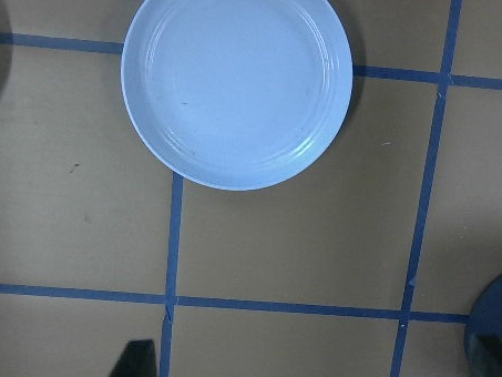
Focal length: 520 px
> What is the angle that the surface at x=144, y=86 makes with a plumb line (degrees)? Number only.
69
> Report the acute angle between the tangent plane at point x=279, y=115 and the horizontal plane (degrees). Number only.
2
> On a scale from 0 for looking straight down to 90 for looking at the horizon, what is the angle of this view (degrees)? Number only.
15
